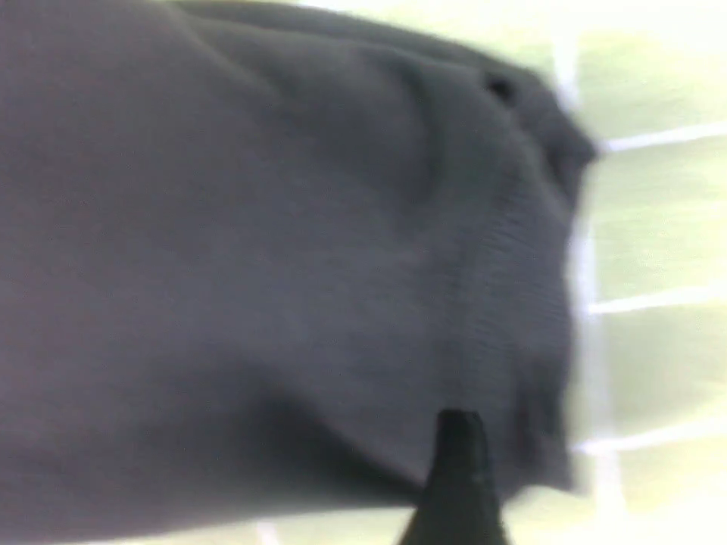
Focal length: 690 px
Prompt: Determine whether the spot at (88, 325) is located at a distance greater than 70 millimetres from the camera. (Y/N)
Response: Y

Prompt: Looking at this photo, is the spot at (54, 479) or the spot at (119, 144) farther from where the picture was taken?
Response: the spot at (54, 479)

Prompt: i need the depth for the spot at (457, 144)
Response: 143 millimetres

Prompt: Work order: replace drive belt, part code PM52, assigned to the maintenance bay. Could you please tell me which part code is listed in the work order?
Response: PM52

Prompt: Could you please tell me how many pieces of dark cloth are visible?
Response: One

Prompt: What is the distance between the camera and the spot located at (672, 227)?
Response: 154 millimetres

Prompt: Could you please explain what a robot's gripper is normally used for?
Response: It is normally used for grasping and moving objects.

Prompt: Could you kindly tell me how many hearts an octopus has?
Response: Three hearts

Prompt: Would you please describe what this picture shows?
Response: A blurry close-up of a dark grey piece of fabric lying on a pale yellow-green surface with white lines, with a dark gripper tip at the bottom edge.

